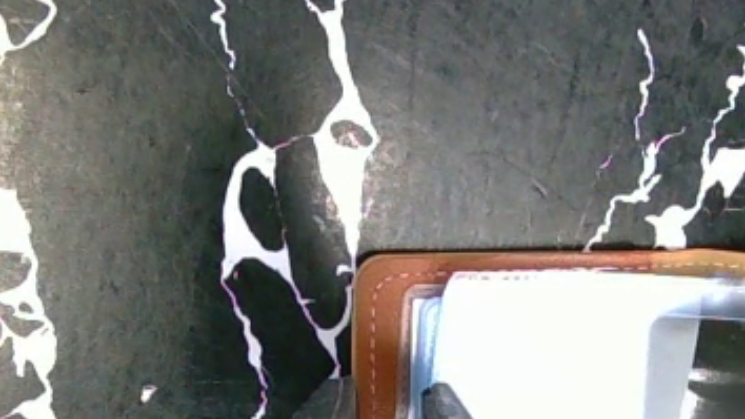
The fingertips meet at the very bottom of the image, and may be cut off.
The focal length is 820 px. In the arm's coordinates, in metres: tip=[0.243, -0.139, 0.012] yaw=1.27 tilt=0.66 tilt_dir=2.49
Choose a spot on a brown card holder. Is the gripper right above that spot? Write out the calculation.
Brown card holder: pixel (390, 278)
Spot straight below the gripper: (383, 399)
Gap right in the picture ≈ 0.001 m
Gap up in the picture ≈ 0.022 m
Picture right, in the arm's axes = (cos(yaw), sin(yaw)) = (cos(1.27), sin(1.27)) = (0.296, 0.955)
Picture up, in the arm's axes = (-sin(yaw), cos(yaw)) = (-0.955, 0.296)
Move = gap right * picture right + gap up * picture up = 0.001 * (0.296, 0.955) + 0.022 * (-0.955, 0.296) = (-0.021, 0.007) m
Target = tip + move = (0.243, -0.139) + (-0.021, 0.007) = (0.222, -0.132) m
Distance to move = sqrt((-0.021)^2 + 0.007^2) = 0.022 m
Lined up (within 0.02 m)? 0.022 >= 0.02, so no
